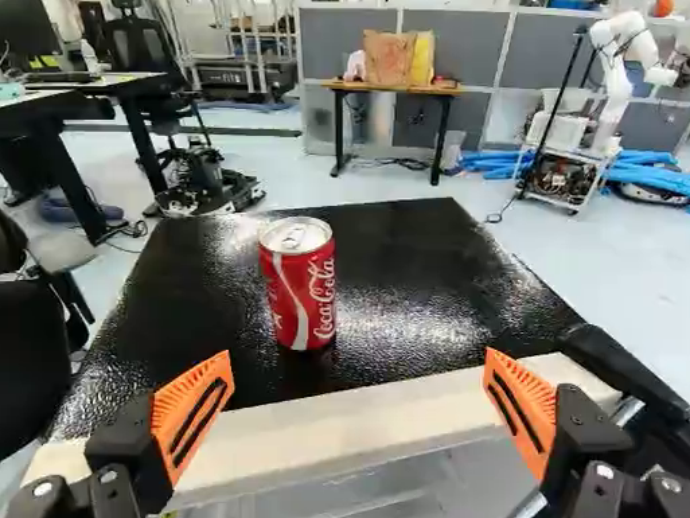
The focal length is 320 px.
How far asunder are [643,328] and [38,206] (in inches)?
148.86

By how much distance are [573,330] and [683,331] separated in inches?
69.56

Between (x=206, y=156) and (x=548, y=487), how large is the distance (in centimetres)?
236.3

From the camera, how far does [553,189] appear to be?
7.950 ft

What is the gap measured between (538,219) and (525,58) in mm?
1388

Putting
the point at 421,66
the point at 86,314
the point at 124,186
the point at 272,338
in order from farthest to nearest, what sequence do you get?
the point at 124,186
the point at 421,66
the point at 86,314
the point at 272,338

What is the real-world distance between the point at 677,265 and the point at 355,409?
8.314 ft

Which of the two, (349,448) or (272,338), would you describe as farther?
(272,338)

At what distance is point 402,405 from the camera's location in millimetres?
231

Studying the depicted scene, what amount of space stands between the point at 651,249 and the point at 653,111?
5.406 feet

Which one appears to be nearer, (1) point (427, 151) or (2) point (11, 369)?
(2) point (11, 369)

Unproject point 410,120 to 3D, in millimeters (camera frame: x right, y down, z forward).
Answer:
(604, -1250, 3041)

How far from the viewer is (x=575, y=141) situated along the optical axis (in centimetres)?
226.8

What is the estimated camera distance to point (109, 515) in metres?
0.088

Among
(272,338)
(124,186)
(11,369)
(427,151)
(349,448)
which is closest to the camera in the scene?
(349,448)

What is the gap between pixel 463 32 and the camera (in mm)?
2626

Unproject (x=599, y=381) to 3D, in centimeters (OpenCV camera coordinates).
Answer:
(21.0, 10.1, 24.8)

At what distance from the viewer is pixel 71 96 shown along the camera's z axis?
1569 millimetres

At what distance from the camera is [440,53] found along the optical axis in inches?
107.30

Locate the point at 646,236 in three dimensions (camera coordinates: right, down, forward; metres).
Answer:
(2.052, -0.156, 2.114)

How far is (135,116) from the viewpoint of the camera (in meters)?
1.957

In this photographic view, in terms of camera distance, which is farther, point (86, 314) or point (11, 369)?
point (86, 314)

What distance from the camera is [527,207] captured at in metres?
2.472
